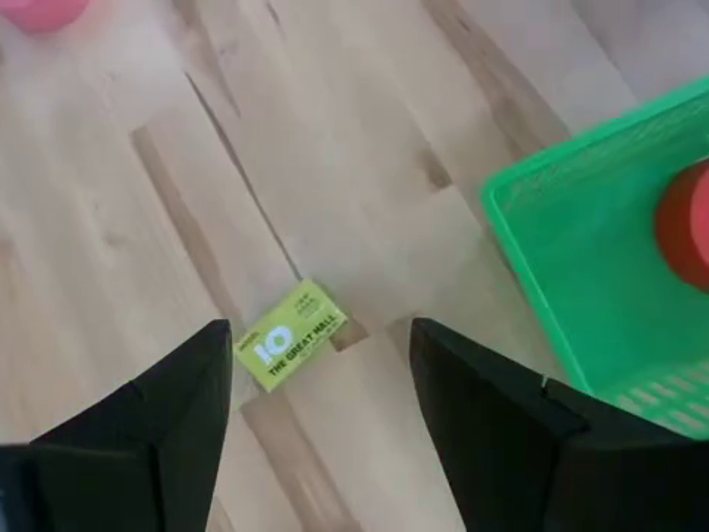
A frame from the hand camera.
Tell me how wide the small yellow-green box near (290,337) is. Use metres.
About 0.029 metres.
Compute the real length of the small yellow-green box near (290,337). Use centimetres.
About 5.2 centimetres.
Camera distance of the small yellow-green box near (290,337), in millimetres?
About 224 millimetres.
